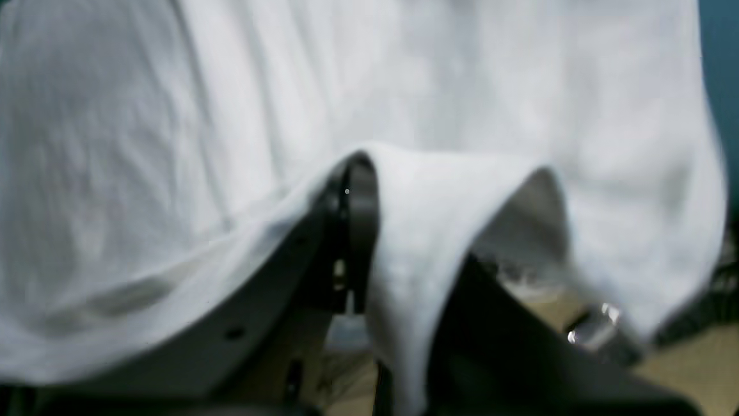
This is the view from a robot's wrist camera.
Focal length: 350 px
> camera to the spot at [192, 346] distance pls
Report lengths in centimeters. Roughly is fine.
Looks like 5 centimeters.
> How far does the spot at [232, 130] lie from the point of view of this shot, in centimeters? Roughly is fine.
Roughly 23 centimeters from the viewpoint.
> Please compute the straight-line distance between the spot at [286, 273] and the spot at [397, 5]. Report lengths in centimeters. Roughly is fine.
They're about 18 centimeters apart.
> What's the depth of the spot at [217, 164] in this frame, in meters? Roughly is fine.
That's 0.23 meters.
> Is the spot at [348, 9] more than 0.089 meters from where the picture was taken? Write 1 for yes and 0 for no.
1
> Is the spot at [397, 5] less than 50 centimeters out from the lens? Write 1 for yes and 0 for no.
1
